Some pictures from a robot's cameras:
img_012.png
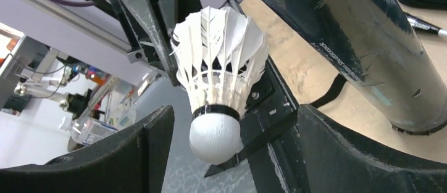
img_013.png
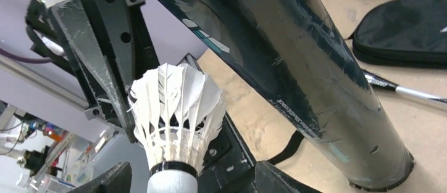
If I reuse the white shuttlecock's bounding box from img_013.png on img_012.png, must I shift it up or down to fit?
up
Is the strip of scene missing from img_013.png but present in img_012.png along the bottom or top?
bottom
